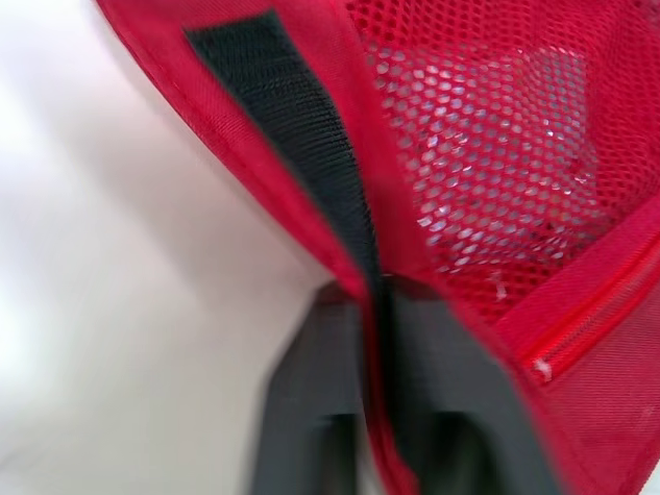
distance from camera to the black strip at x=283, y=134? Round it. Measured from the camera, the black strip at x=283, y=134 is 9 cm away.
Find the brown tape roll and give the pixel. This image doesn't seem to have a brown tape roll in it.
